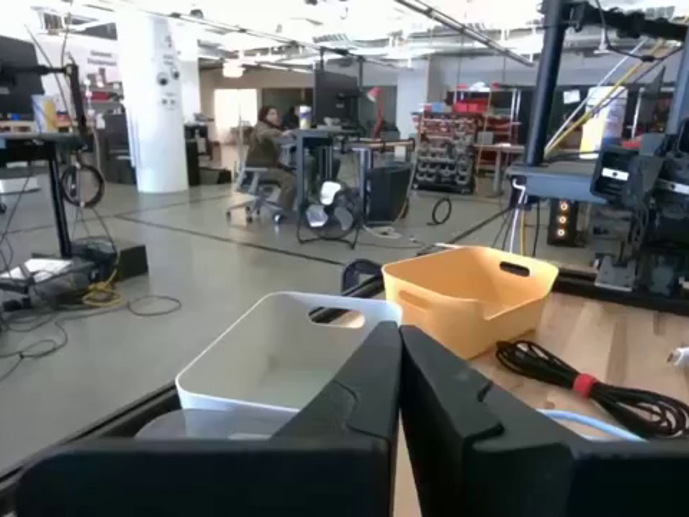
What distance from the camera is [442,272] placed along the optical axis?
0.578m

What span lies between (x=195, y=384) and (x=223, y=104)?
4940 millimetres

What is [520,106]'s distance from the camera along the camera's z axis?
13.471 feet

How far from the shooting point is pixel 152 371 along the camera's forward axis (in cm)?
199.5

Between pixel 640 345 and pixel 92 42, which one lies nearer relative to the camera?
pixel 640 345

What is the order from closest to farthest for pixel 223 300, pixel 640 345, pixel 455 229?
pixel 640 345, pixel 223 300, pixel 455 229

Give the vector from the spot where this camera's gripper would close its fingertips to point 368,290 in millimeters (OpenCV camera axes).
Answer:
(19, 23, 504)

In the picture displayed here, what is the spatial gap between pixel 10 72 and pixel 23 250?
1.213m

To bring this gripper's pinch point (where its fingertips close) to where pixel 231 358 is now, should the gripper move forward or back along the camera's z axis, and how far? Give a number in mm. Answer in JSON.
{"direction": "forward", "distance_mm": 270}

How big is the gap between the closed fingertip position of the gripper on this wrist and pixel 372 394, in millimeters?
40

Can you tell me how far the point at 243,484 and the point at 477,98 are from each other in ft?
15.175

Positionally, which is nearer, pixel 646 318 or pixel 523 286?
pixel 646 318

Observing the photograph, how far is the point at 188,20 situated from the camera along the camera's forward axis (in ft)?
14.729

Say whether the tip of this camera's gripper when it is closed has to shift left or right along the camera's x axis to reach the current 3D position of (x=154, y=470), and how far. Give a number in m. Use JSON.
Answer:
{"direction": "left", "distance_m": 0.027}

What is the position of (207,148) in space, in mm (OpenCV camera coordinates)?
(-1466, -1175, 5020)

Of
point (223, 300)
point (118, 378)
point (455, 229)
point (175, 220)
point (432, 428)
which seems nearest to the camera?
point (432, 428)

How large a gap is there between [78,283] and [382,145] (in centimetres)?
243.4

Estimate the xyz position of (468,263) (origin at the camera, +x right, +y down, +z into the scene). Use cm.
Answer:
(16.1, 0.7, 59.9)

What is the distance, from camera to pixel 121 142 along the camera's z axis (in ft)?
15.582

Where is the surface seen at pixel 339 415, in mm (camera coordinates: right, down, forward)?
(-1, 22, 64)

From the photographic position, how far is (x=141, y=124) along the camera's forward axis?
4.445 metres

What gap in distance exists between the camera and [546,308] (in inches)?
19.89

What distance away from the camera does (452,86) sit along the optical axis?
14.777ft

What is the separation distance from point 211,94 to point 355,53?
1.601 m

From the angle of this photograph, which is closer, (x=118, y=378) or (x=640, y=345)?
(x=640, y=345)

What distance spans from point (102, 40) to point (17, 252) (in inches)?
99.34

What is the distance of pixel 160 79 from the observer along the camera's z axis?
14.406 feet
